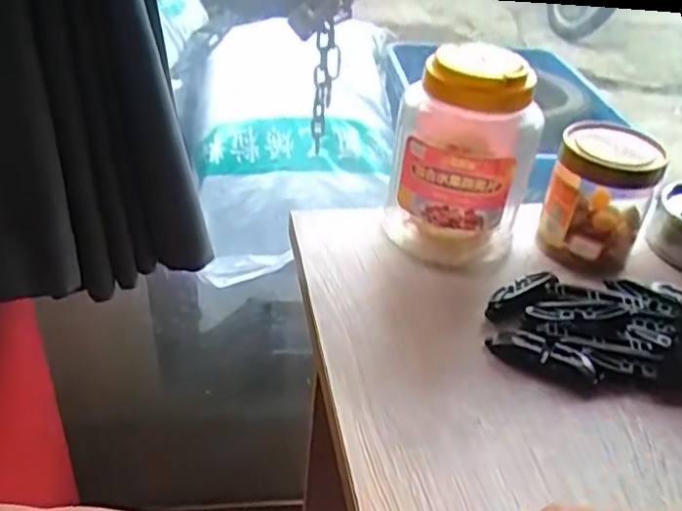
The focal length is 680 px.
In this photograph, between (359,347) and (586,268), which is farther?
(586,268)

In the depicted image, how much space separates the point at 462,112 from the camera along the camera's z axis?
56.5cm

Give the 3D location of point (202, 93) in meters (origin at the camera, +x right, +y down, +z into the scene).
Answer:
(-0.281, -0.329, 1.386)

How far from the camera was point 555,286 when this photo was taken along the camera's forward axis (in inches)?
21.67

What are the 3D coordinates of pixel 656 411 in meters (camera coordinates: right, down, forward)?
(0.218, 0.107, 0.472)

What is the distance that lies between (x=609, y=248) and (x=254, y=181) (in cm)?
65.9

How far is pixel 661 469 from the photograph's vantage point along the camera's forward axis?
1.413 ft

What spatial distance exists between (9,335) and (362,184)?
682 mm

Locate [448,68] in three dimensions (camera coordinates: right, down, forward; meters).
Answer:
(0.081, -0.141, 0.515)

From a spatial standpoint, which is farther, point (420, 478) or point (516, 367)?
point (516, 367)

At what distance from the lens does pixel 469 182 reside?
1.787 feet

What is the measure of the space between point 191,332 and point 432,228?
68.3 cm

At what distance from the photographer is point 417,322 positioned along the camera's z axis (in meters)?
0.537

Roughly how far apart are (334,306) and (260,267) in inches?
22.34

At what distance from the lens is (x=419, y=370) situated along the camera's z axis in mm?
508

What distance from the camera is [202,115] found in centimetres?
149.1

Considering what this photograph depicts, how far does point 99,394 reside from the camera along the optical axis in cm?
129.1

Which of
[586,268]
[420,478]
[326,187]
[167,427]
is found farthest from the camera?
[167,427]

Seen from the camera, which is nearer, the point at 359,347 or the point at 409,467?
the point at 409,467

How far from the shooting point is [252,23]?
3.958ft

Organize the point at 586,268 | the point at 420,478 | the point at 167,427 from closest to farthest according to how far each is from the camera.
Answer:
the point at 420,478 < the point at 586,268 < the point at 167,427

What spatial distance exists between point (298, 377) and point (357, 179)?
1.436ft

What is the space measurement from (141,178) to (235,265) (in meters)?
0.543
